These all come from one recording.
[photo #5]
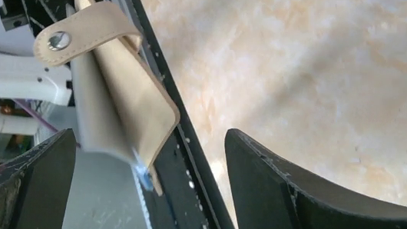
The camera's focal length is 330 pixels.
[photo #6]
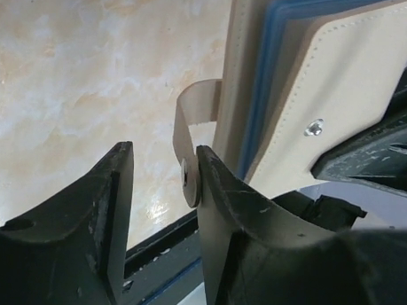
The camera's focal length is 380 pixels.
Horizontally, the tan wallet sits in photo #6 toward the right.
